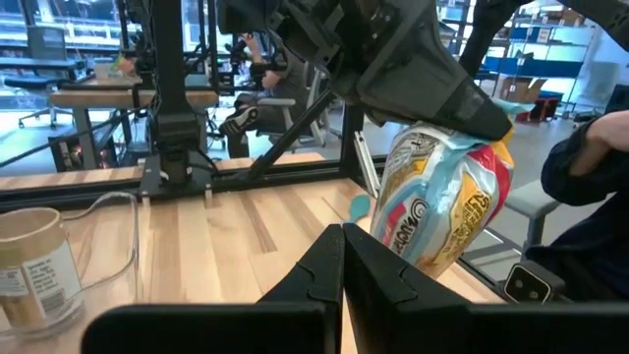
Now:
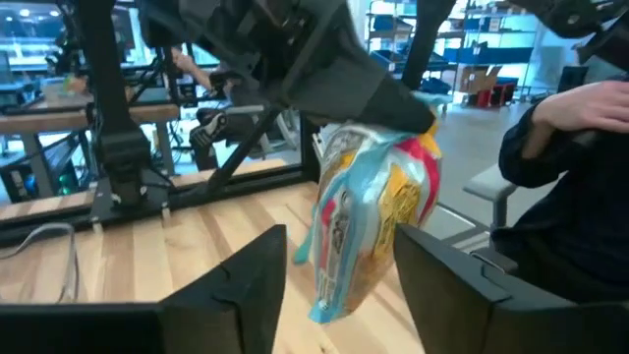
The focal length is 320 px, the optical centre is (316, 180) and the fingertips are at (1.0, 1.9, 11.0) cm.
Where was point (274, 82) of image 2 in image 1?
[348, 75]
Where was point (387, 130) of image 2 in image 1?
[460, 135]
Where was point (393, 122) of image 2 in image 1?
[467, 127]
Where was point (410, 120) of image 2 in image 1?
[485, 126]
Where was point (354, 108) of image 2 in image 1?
[428, 109]
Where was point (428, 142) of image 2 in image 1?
[502, 150]
